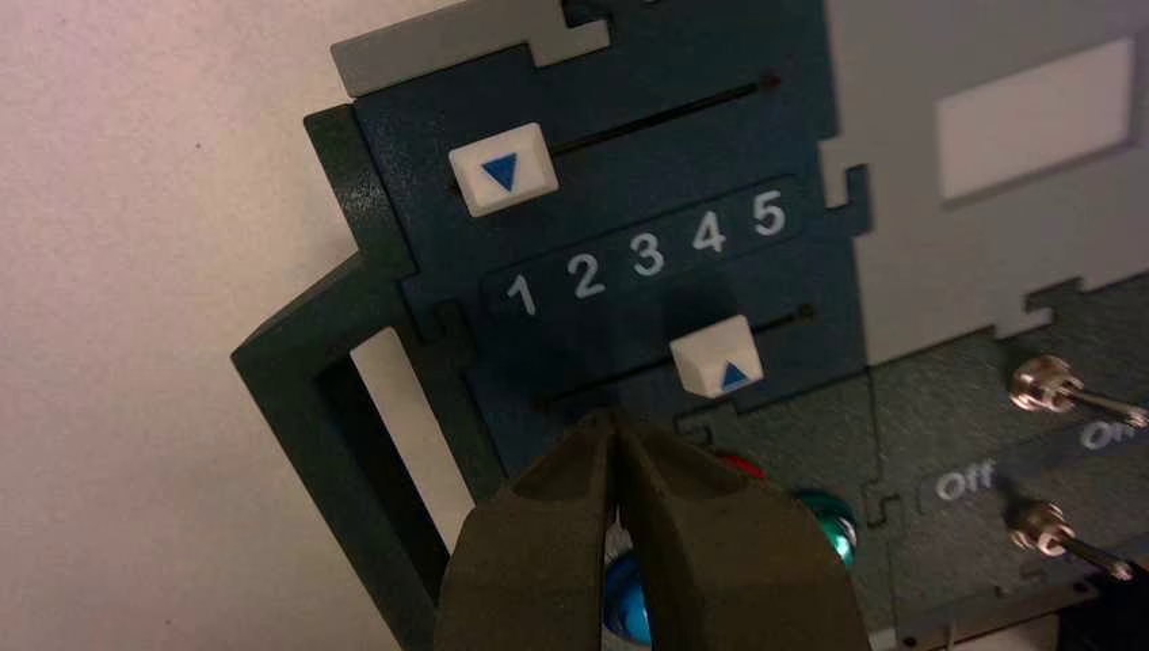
Input: If the top slider at pixel 502,170 rolls and bumps the bottom slider at pixel 717,361, does the bottom slider at pixel 717,361 get pushed right or left as the camera sees it?
1: right
2: left
Output: 1: right
Input: Is this statement true or false: the top slider at pixel 502,170 is not to the left of the bottom slider at pixel 717,361?
1: true
2: false
Output: 2: false
